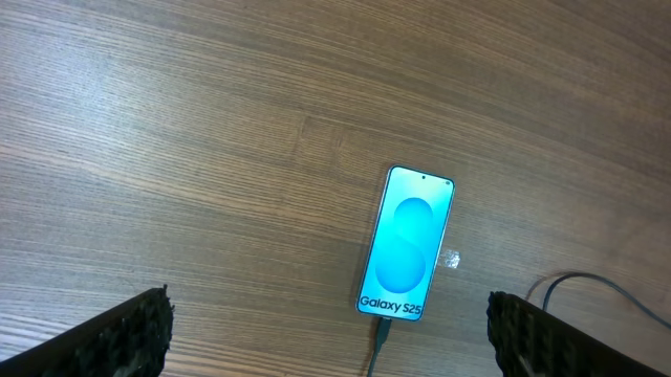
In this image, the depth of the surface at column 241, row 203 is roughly 0.303 metres.
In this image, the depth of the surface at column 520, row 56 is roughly 0.350 metres.
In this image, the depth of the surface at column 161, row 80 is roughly 0.284 metres.
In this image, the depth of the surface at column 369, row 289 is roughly 0.326 metres.
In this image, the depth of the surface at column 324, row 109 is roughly 0.313 metres.
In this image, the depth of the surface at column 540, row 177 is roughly 0.365 metres.
